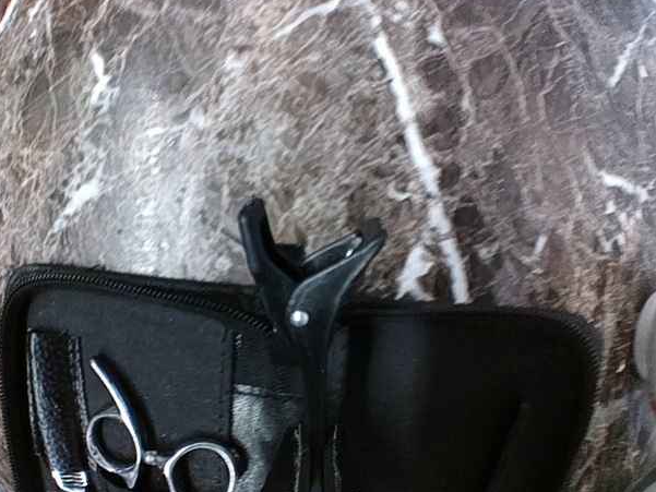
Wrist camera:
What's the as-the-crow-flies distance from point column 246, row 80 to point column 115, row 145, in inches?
2.1
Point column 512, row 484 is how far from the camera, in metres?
0.105
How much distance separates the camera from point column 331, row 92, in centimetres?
12.7
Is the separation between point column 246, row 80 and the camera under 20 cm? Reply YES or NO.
YES.
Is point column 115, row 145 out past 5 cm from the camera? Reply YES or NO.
YES.
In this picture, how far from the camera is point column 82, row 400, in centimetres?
10.4
